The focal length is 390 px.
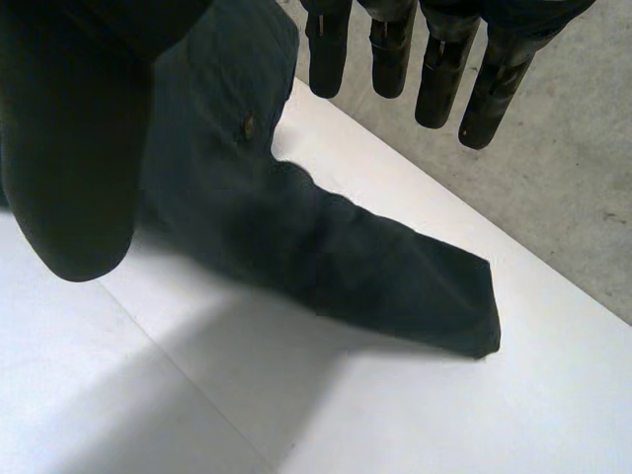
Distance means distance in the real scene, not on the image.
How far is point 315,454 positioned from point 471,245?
0.388 m

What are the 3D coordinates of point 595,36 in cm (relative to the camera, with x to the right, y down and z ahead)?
(35.7, -24.9, 48.6)

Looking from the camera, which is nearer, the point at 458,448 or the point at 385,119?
the point at 458,448

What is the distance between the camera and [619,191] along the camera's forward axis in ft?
1.714

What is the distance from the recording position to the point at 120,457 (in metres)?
0.165

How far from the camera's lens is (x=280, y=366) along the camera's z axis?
0.236 meters

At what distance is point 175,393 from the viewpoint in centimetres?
19.6

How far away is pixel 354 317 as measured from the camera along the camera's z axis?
28.7cm

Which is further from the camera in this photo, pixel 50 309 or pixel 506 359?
pixel 506 359

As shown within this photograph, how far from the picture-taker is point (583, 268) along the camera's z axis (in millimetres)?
574

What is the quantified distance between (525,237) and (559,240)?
0.045 metres

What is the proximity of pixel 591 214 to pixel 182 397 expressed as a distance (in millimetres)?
591

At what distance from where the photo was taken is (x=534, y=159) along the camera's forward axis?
563mm

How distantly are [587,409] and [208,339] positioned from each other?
35.2 centimetres

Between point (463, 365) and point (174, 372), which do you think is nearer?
point (174, 372)

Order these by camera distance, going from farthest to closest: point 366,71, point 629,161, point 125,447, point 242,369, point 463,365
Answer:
point 366,71, point 629,161, point 463,365, point 242,369, point 125,447

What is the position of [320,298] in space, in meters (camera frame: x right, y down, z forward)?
(0.006, 0.047, 0.280)

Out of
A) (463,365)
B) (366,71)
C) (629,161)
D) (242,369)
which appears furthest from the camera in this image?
(366,71)

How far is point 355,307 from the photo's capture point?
0.284 meters

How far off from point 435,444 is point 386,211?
29.3 centimetres

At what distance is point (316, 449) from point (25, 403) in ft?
0.454

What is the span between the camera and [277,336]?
0.252 metres

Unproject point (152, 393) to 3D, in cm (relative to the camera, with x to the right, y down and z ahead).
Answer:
(-7.9, 7.9, 19.1)
